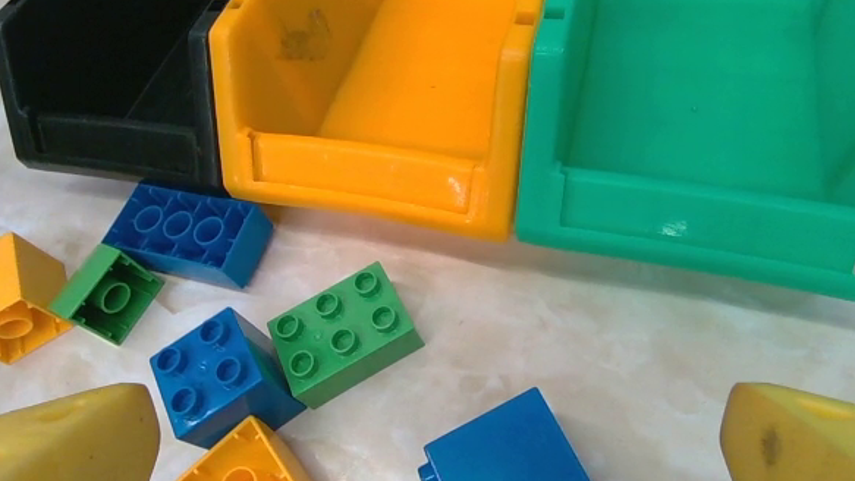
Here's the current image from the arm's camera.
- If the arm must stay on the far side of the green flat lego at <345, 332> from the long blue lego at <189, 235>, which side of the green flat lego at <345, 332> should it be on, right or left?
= right
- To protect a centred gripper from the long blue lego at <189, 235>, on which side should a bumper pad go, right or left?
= left
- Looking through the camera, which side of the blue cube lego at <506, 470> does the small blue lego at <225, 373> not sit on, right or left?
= right
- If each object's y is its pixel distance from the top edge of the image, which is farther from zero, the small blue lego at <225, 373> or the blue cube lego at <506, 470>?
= the blue cube lego
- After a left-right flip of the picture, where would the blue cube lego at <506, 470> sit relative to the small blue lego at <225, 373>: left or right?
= left
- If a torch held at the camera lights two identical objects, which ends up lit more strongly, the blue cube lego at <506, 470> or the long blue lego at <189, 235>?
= the blue cube lego
